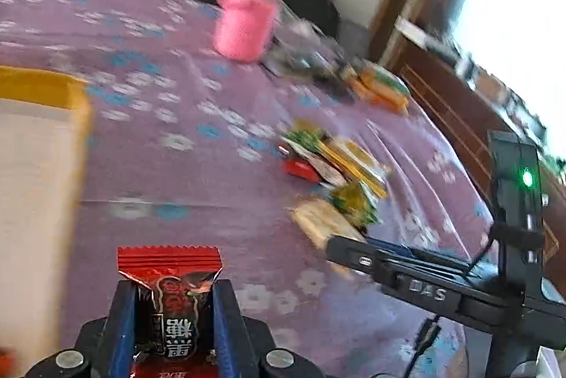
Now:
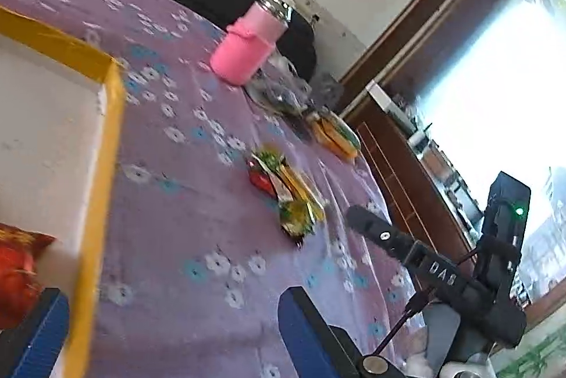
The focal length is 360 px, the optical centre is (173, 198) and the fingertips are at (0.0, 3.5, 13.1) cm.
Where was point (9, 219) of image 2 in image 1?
out of view
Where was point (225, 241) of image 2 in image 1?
[259, 264]
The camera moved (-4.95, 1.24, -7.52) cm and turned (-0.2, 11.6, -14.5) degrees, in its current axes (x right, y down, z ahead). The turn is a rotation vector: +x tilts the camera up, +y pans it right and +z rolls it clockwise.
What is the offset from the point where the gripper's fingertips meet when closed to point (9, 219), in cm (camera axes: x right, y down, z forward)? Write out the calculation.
Same point in image 1: out of view, so can't triangulate
Depth ≈ 21.3 cm
Right of the camera ≈ -10.5 cm
Down from the camera ≈ 1.4 cm
From the fingertips = (right, down, depth) - fingertips = (-10.5, 1.4, 21.3) - (0.0, 3.5, 13.1) = (-10.5, -2.1, 8.2) cm
Between the fingers? no
